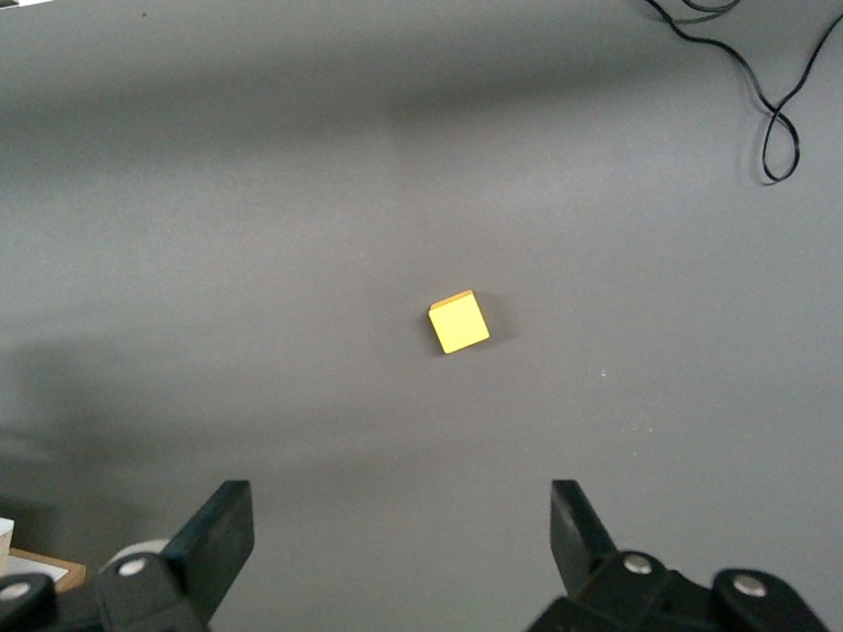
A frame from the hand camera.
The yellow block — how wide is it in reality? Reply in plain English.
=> To fit around the yellow block, the fingers should spread 1.9 inches.
